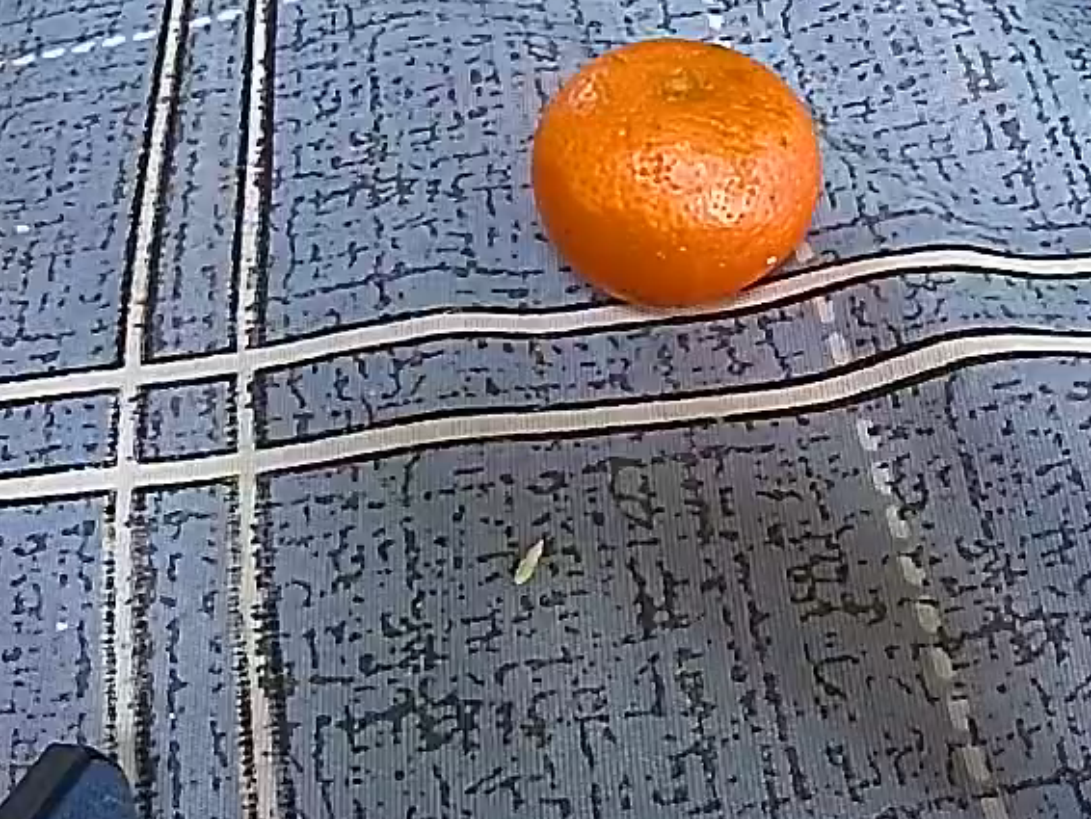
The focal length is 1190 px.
* **the lone orange width (real):** 3.3cm
